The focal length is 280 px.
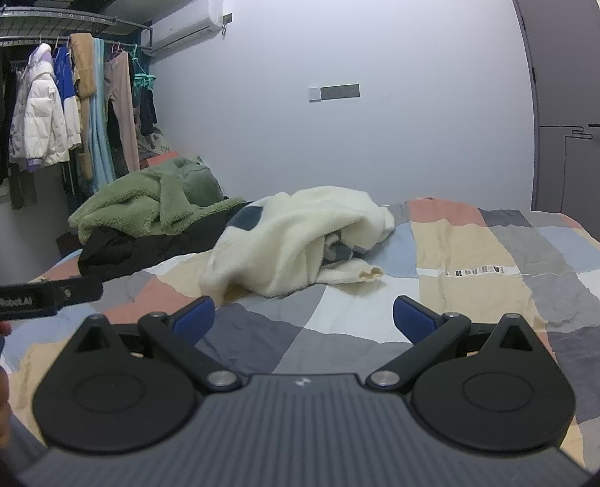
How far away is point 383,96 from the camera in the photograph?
1.576 metres

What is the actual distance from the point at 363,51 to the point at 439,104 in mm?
596

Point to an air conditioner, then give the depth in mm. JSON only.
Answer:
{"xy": [184, 26], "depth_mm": 1569}

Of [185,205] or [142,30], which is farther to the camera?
[142,30]

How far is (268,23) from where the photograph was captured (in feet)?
5.214

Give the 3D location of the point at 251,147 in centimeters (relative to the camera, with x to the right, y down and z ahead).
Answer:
(-39.8, -61.0, 195.4)

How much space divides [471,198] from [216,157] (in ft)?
6.254

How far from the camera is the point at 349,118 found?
1.692 meters

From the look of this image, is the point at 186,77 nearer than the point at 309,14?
No

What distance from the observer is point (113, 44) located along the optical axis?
125.4cm

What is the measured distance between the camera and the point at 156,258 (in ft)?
2.049

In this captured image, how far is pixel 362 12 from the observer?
1395 millimetres

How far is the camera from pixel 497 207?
5.146 feet

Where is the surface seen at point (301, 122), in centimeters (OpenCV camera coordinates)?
(-2.4, -73.6, 179.2)

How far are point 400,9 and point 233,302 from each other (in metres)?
1.949

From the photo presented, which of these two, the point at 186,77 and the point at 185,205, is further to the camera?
the point at 186,77

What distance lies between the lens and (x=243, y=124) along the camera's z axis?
1.909 m

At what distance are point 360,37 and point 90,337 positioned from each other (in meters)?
1.964
